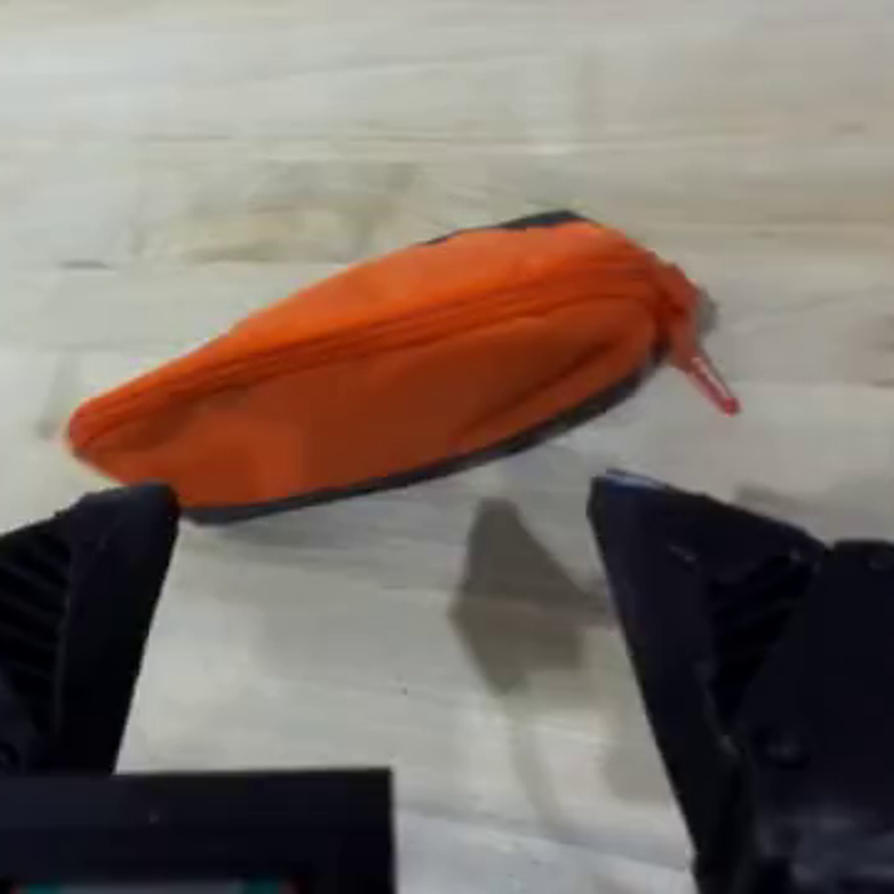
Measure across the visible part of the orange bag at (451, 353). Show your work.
True span ≈ 25.2 cm
Opposite edges: (69, 438), (700, 298)
Span in pixels = √((700 - 69)² + (438 - 298)²) = 646 px
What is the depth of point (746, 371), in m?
0.341
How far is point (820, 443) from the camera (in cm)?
32.9
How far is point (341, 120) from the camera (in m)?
0.412
